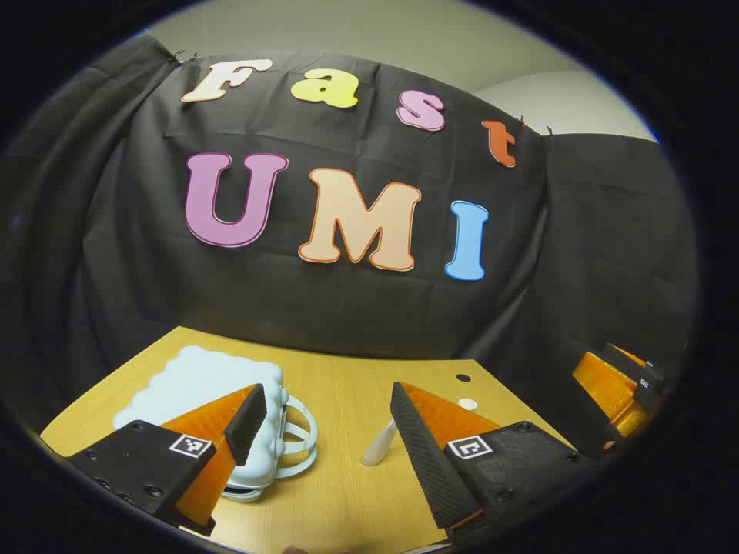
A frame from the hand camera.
How far away does the spot at pixel column 412, row 210 sit from the point where this was shot in cm?
Answer: 68.5cm
The spot at pixel column 373, row 281 is less than 100cm from camera, true? Reply YES or NO.
Answer: YES
What's the depth of the spot at pixel column 173, row 225 in this frame in cm?
Answer: 52.9cm
What's the distance to the spot at pixel column 437, row 288 from the camera position in cm?
Answer: 75.3cm
From the camera, how far is the spot at pixel column 155, row 288 in cm?
Answer: 56.8cm
How far into the scene is the spot at pixel column 180, row 121, counting from the camera in cm?
Answer: 43.3cm
